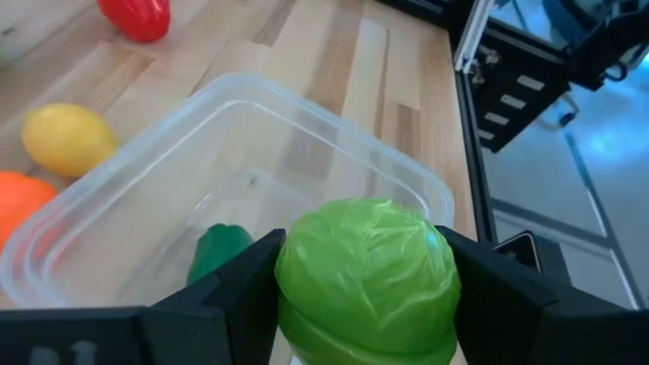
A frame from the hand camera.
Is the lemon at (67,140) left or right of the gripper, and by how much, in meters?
Left by 0.159 m.

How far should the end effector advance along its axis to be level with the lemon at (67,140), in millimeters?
86 mm.

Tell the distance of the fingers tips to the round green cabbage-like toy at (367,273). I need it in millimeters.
38 mm.

